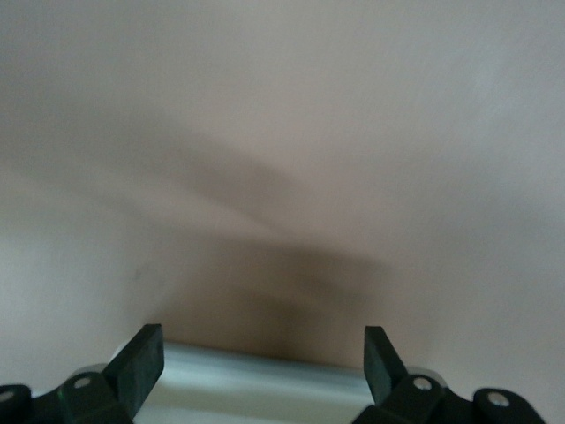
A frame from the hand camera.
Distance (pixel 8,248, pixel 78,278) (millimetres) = 61
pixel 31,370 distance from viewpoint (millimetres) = 352
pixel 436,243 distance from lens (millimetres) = 254
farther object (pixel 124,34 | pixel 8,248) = pixel 8,248
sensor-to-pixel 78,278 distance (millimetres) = 294
